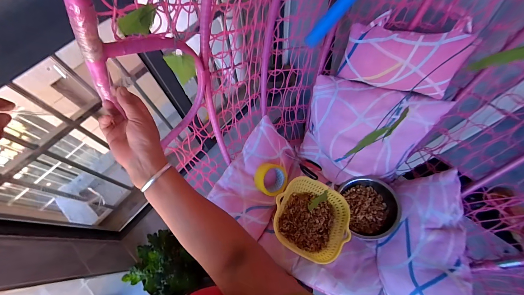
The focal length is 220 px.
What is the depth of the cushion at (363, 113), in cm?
81.5
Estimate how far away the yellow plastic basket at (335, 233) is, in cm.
73.5
